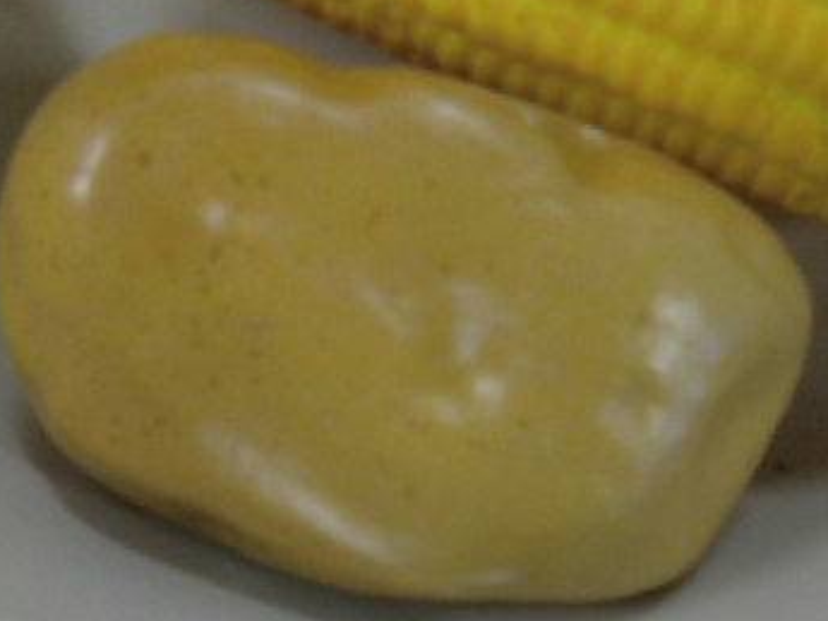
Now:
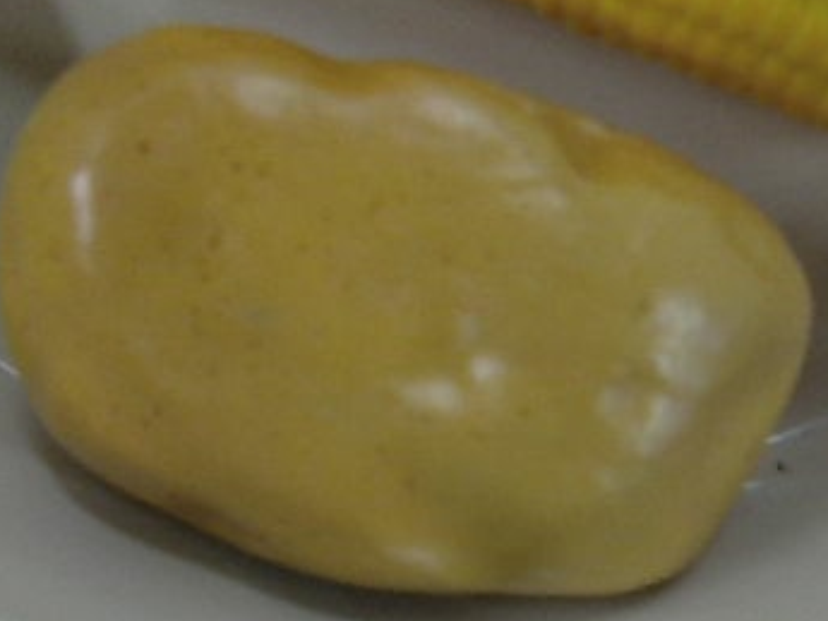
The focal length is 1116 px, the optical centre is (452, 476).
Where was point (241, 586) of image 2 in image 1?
moved
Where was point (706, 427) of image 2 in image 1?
moved
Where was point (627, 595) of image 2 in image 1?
moved
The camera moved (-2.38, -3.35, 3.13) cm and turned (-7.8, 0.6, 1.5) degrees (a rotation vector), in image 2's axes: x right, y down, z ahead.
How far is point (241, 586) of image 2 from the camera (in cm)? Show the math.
Match in image 1: it moved, so can't triangulate
Depth by eye ≈ 13.9 cm
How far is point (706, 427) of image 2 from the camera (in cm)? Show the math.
Match in image 1: it moved, so can't triangulate
Depth by eye ≈ 14.5 cm
